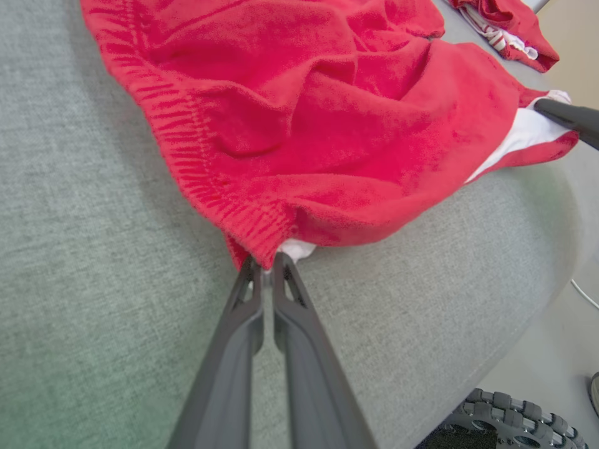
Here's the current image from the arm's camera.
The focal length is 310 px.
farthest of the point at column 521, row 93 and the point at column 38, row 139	point at column 521, row 93
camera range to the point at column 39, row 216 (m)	0.081
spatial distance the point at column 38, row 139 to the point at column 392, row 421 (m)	0.169
